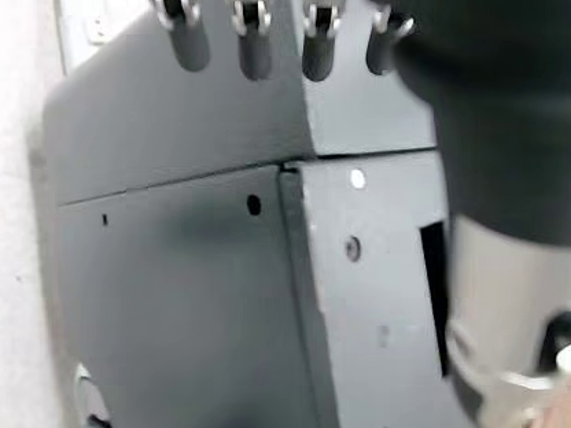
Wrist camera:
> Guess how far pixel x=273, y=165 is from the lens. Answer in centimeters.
21.4 cm.
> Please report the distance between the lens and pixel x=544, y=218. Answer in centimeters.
6.3 cm.
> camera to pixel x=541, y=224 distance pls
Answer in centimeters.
6.4 cm.
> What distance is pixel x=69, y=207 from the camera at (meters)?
0.439 m.
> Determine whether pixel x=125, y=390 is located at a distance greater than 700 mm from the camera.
No.
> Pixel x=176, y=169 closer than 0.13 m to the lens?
No.
